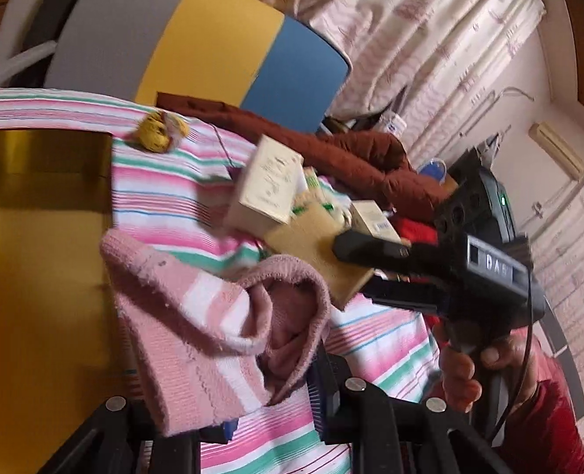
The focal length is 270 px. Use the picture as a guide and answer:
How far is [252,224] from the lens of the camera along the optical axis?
261 mm

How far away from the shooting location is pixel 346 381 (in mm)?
77

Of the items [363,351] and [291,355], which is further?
[363,351]

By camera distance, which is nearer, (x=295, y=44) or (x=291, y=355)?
(x=291, y=355)

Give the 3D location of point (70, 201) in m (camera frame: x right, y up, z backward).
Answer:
(-0.195, 0.037, -0.179)

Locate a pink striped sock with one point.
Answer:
[211, 306]

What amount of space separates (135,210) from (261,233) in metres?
0.127

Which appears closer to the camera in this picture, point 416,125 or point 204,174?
point 204,174

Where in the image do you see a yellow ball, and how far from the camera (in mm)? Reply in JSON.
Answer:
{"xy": [158, 130], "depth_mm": 268}

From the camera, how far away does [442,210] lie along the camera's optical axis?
0.737 ft

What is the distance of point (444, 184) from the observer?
2.042 meters

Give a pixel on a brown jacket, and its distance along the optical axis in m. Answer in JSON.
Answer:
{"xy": [352, 156], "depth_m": 0.533}

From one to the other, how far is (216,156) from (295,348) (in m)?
0.352

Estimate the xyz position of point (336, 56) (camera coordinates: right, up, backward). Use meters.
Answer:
(0.199, 0.768, -0.948)

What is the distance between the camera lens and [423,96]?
122.8 centimetres

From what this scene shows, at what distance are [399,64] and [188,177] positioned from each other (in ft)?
4.235

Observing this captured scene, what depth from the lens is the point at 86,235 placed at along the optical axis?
0.171m

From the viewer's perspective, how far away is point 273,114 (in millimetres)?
980

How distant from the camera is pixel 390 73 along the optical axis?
3.650 ft

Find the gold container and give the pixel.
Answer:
(18, 279)

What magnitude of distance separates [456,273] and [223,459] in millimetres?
167
